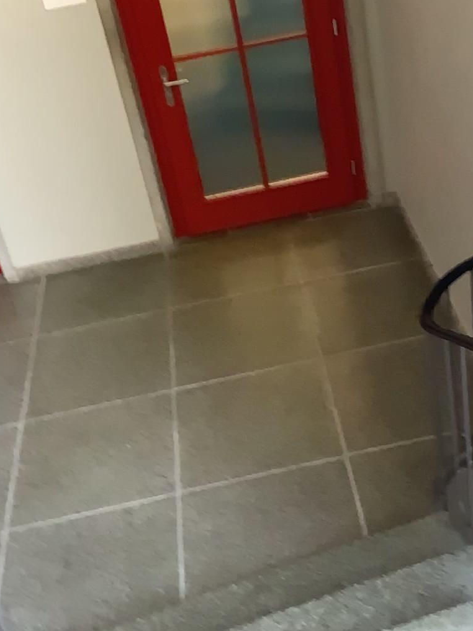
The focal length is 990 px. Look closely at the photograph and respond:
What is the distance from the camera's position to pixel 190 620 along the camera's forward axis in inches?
139

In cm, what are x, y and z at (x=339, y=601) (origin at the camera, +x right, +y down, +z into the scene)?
(34, 93, 327)

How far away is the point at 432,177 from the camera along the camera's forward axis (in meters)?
4.45

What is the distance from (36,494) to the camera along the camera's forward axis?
437 centimetres

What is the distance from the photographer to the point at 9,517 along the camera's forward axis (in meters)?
4.28

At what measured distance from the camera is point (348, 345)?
480cm

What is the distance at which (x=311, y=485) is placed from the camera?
13.6 feet

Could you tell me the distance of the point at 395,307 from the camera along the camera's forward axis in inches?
195

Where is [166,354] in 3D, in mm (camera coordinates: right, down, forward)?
(-349, 195, 5046)

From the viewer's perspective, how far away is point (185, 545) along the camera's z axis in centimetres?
399

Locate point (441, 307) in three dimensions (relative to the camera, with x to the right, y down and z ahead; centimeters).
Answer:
(92, -3, 442)

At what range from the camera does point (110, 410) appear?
15.6ft
